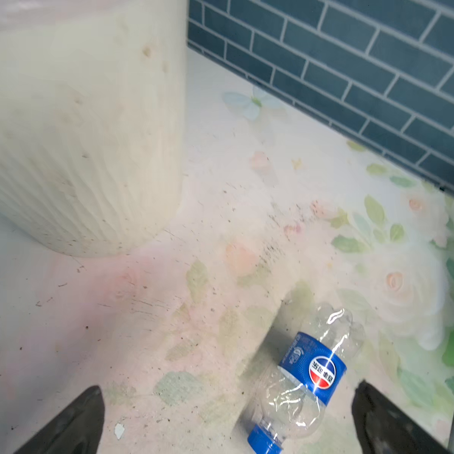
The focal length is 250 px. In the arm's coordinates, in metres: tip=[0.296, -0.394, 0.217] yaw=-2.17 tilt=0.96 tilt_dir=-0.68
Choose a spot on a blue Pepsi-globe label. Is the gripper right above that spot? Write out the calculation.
Blue Pepsi-globe label: at (316, 367)
Where the gripper would land: (205, 387)
Error right in the picture: about 0.103 m
Error up in the picture: about 0.016 m
Picture right, in the arm's axes = (cos(yaw), sin(yaw)) = (cos(-2.17), sin(-2.17)) = (-0.564, -0.826)
Picture up, in the arm's axes = (-sin(yaw), cos(yaw)) = (0.826, -0.564)
Move = error right * picture right + error up * picture up = 0.103 * (-0.564, -0.826) + 0.016 * (0.826, -0.564) = (-0.045, -0.094) m
Goal = tip + move = (0.296, -0.394) + (-0.045, -0.094) = (0.251, -0.488) m
Length of the move = sqrt((-0.045)^2 + (-0.094)^2) = 0.104 m
Lined up (within 0.02 m)? 0.104 >= 0.02, so no
